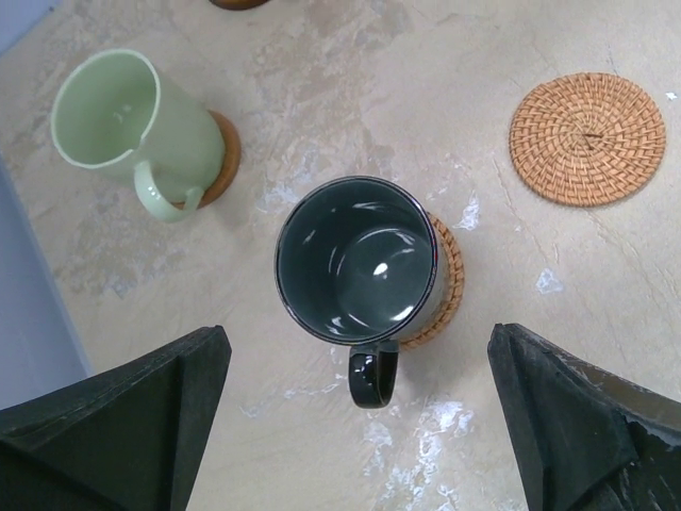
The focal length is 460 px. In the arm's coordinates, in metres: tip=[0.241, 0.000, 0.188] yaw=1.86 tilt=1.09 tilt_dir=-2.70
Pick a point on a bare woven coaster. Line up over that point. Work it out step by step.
Bare woven coaster: pixel (588, 128)
Spot straight below the gripper: (442, 354)
Offset right in the picture ≈ 0.105 m
Offset up in the picture ≈ 0.149 m
Picture right, in the arm's axes = (cos(yaw), sin(yaw)) = (cos(1.86), sin(1.86)) = (-0.285, 0.958)
Picture up, in the arm's axes = (-sin(yaw), cos(yaw)) = (-0.958, -0.285)
Move = offset right × picture right + offset up × picture up = 0.105 × (-0.285, 0.958) + 0.149 × (-0.958, -0.285) = (-0.173, 0.058) m
Goal = tip + move = (0.241, 0.000) + (-0.173, 0.058) = (0.068, 0.058) m
Distance to move = √((-0.173)² + 0.058²) = 0.182 m
Lined up already (within 0.02 m)? 0.182 ≥ 0.02, so no
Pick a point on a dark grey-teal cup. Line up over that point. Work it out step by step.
Dark grey-teal cup: pixel (360, 265)
Spot straight below the gripper: (442, 354)
Offset right in the picture ≈ -0.056 m
Offset up in the picture ≈ 0.062 m
Picture right, in the arm's axes = (cos(yaw), sin(yaw)) = (cos(1.86), sin(1.86)) = (-0.285, 0.958)
Picture up, in the arm's axes = (-sin(yaw), cos(yaw)) = (-0.958, -0.285)
Move = offset right × picture right + offset up × picture up = -0.056 × (-0.285, 0.958) + 0.062 × (-0.958, -0.285) = (-0.043, -0.071) m
Goal = tip + move = (0.241, 0.000) + (-0.043, -0.071) = (0.198, -0.071) m
Distance to move = √((-0.043)² + (-0.071)²) = 0.083 m
Lined up already (within 0.02 m)? 0.083 ≥ 0.02, so no
